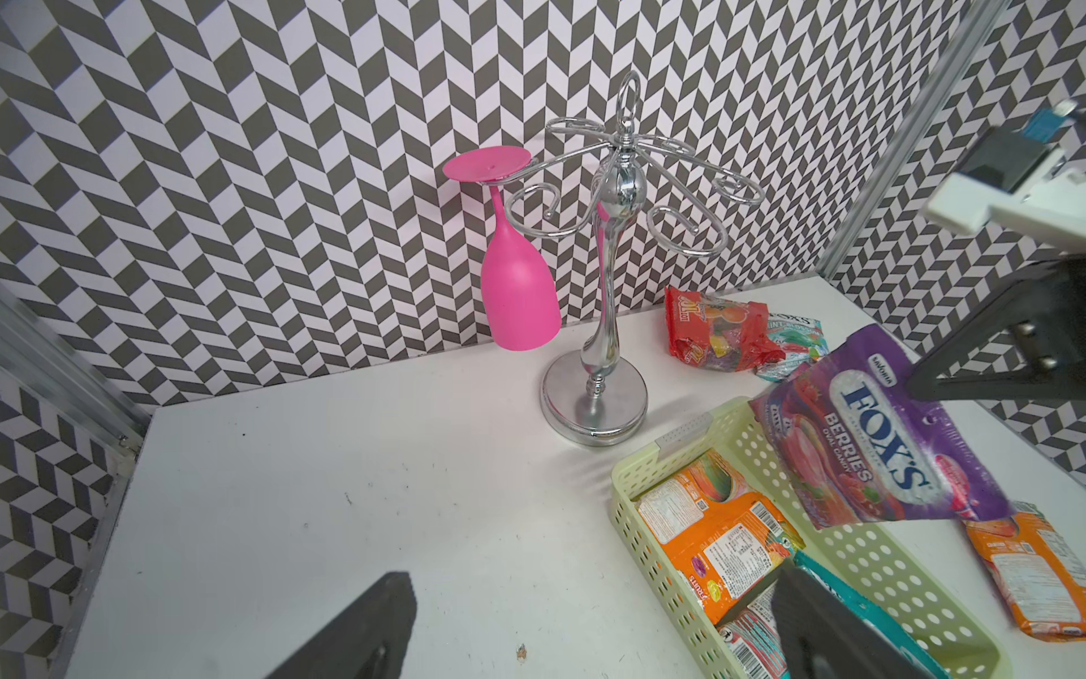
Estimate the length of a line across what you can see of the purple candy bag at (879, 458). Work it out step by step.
True span ~ 14.7 cm
Edges: (805, 508), (946, 414)
Span in pixels = sqrt((946 - 805)**2 + (508 - 414)**2) = 169 px
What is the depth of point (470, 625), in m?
0.346
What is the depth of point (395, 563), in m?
0.374
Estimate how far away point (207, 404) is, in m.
0.468
